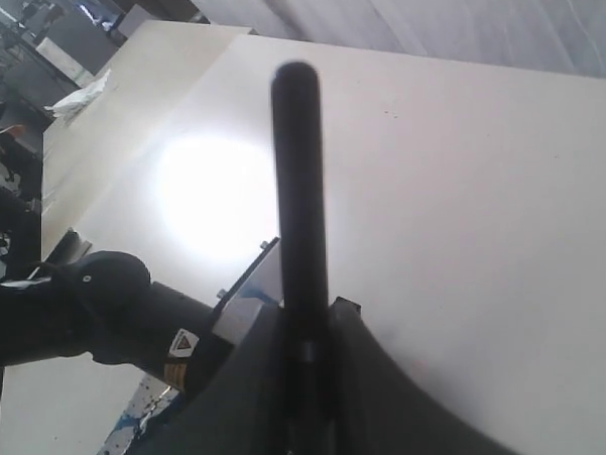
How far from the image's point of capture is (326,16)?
40.84 inches

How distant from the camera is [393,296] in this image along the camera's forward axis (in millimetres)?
391

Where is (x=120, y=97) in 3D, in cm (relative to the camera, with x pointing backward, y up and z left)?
(-168.3, 44.4, 62.3)

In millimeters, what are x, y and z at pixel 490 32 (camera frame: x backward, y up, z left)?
(-639, 251, -241)

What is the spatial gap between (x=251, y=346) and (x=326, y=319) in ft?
0.06

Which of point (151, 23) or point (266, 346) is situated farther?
point (151, 23)

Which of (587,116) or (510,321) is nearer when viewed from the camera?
(510,321)

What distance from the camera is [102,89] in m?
2.07

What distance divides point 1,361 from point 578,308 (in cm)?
36.7

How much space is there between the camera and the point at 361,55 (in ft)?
2.17

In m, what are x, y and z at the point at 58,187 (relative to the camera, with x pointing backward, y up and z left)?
(-1.485, 0.121, 0.730)

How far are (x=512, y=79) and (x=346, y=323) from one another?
0.41 metres

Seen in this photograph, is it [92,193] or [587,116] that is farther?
[92,193]

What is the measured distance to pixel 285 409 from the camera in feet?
0.34

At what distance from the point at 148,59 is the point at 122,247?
45.02 inches

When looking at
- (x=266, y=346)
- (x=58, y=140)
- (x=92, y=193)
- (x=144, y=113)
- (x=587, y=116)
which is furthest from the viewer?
(x=58, y=140)

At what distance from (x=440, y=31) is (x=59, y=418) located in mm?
741

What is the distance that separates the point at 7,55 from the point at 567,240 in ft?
11.94

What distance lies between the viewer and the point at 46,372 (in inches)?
29.48

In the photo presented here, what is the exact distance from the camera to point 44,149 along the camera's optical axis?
2131 mm

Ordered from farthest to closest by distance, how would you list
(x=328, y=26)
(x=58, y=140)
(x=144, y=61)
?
1. (x=58, y=140)
2. (x=144, y=61)
3. (x=328, y=26)

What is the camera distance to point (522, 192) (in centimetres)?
36.7

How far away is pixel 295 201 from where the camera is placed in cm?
9.6
